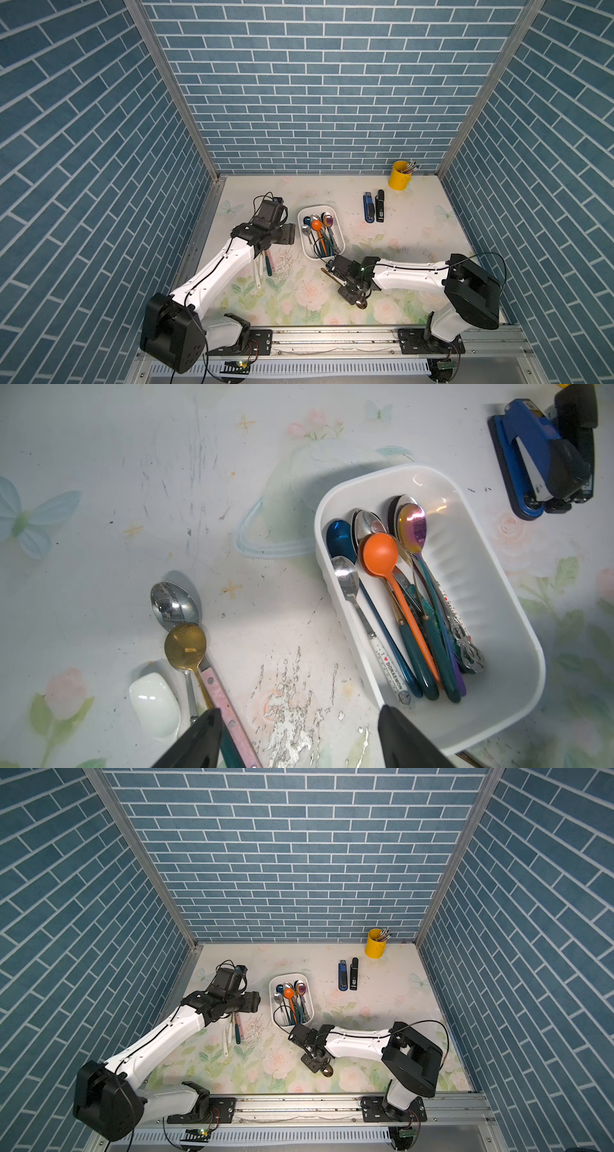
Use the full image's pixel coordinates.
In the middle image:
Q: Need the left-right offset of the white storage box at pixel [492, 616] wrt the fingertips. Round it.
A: 20 cm to the right.
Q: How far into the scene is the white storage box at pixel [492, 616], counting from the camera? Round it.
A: Approximately 23 cm.
